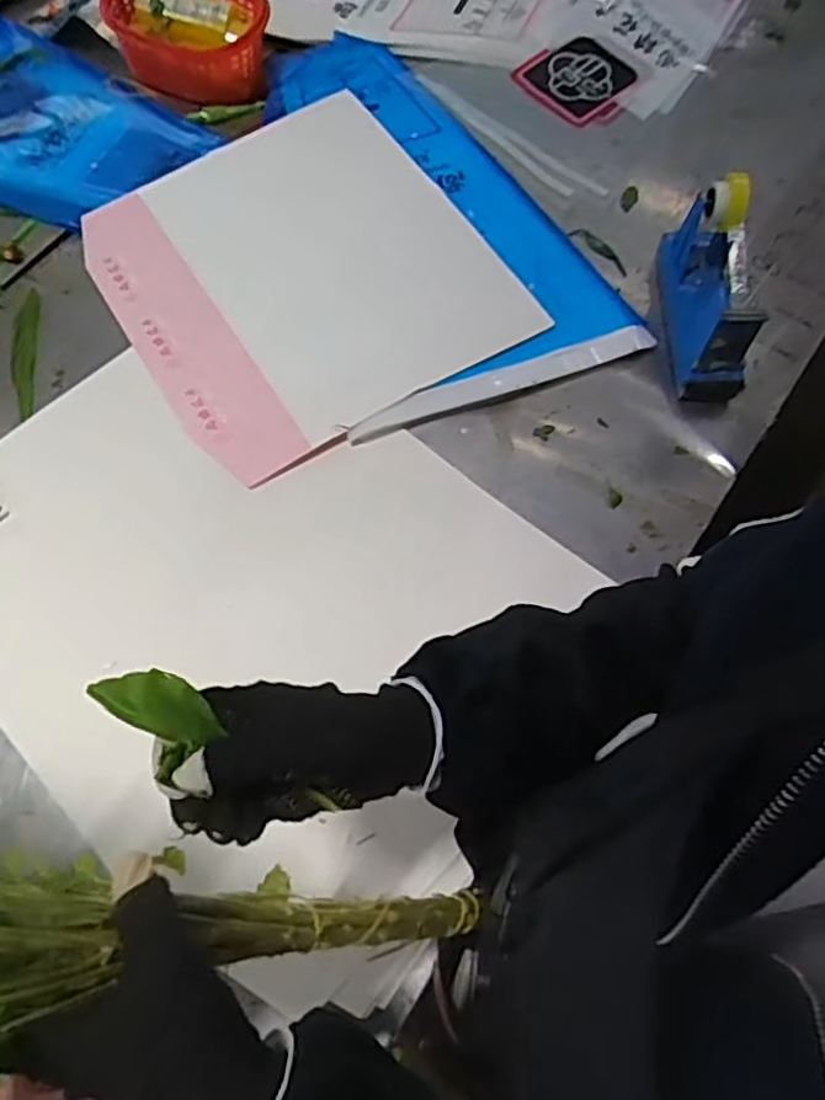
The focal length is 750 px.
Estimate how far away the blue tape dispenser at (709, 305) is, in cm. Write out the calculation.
Opposite edges: (698, 195), (721, 404)
Physical size ≈ 22.0 cm
Size in pixels = √((721 - 698)² + (404 - 195)²) = 210 px
Distance = focal length × physical size / size in pixels = 750 × 22.0 / 210 = 78.6 cm
